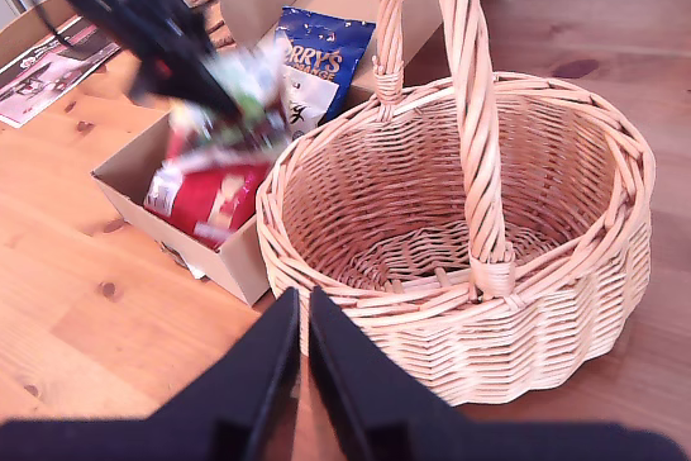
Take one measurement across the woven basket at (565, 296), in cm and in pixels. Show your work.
Real size ≈ 18.9 cm
Edges: (359, 106), (650, 268)
Apparent size = √((650 - 359)² + (268 - 106)²) = 333 px
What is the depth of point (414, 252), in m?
0.412
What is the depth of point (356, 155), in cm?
38.9
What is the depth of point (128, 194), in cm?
55.8
